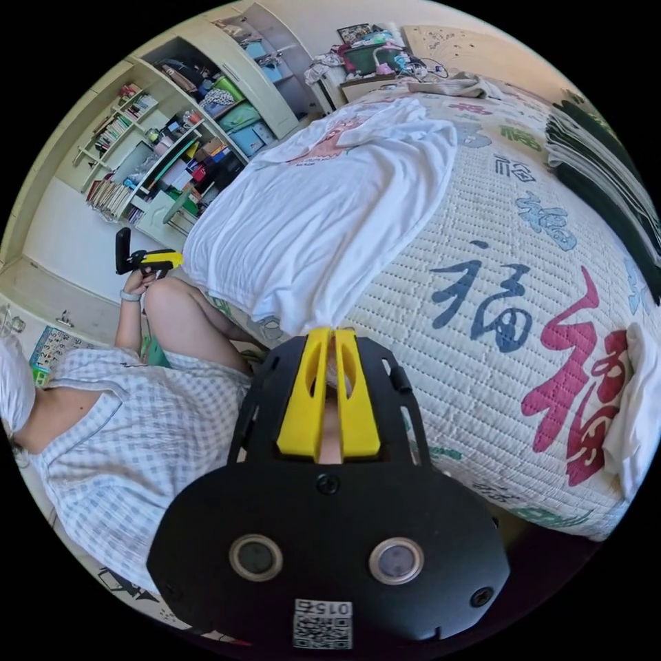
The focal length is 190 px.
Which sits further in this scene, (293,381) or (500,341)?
(500,341)

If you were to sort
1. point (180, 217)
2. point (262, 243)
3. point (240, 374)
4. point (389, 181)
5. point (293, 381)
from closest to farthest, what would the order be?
point (293, 381), point (389, 181), point (262, 243), point (240, 374), point (180, 217)

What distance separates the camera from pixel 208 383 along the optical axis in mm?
385

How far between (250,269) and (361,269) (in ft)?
0.523

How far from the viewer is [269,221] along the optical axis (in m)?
0.263

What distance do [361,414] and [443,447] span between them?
0.393ft

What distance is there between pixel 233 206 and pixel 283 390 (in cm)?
45.4

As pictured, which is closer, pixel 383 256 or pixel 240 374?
pixel 383 256

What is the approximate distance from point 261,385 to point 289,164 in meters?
0.470

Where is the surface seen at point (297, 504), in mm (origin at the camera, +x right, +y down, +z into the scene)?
(-9, 45, 40)

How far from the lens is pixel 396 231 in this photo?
178 mm

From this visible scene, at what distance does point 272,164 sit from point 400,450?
1.959ft

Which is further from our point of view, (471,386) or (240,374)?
(240,374)

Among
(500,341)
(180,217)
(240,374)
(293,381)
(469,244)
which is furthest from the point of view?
(180,217)

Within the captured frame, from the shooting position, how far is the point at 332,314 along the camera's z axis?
0.183m

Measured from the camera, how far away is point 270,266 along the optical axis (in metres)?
0.231

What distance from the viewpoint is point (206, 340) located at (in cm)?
47.9

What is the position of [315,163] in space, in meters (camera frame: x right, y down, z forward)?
(-0.031, -0.326, 0.282)

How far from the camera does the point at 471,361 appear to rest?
0.121 metres

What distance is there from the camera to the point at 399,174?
0.640 ft

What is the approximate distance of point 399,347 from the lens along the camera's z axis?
14.7 cm

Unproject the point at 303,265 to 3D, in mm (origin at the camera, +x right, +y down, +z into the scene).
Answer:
(-32, -79, 208)

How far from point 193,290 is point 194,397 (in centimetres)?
30.1
